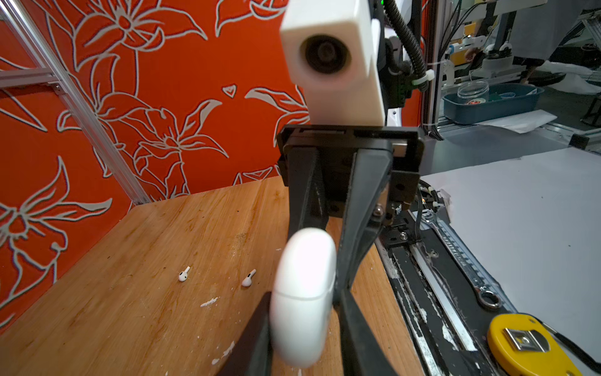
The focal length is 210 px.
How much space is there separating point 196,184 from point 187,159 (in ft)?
0.307

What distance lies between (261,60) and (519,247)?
2.165ft

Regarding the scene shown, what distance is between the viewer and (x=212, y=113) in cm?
64.9

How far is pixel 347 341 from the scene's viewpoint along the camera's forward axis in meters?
0.074

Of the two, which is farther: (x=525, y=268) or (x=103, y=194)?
(x=103, y=194)

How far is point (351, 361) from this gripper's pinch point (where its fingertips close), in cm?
2.9

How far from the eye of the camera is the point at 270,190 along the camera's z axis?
60.6cm

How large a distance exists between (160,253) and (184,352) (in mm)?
257

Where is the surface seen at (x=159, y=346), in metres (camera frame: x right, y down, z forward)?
(-0.215, 0.228, 0.310)

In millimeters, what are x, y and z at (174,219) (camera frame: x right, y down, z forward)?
(-366, 102, 587)

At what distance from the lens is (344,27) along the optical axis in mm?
79

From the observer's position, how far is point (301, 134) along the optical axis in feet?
0.490

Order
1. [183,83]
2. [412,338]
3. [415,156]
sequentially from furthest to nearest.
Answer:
[183,83], [412,338], [415,156]

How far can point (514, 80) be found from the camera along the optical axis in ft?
3.086

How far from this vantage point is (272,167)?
744mm

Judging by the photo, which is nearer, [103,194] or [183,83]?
[183,83]

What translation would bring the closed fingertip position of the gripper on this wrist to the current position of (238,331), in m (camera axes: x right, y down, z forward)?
(-0.095, 0.151, 0.208)

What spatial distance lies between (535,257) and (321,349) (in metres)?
0.395

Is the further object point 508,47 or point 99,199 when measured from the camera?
point 508,47

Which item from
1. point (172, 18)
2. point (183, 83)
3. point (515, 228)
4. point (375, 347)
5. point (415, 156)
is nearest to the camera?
point (375, 347)

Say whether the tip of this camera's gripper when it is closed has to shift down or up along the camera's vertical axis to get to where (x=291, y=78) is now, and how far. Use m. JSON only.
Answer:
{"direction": "up", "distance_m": 0.099}

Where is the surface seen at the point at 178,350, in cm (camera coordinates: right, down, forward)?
(-18.1, 22.5, 29.9)

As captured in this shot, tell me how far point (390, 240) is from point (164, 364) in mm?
377

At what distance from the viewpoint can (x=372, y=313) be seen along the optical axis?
0.283 metres

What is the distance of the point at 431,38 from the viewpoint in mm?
559

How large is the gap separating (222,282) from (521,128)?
2.691ft

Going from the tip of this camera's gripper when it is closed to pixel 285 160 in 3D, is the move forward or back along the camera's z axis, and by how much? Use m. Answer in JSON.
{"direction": "forward", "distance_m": 0.069}
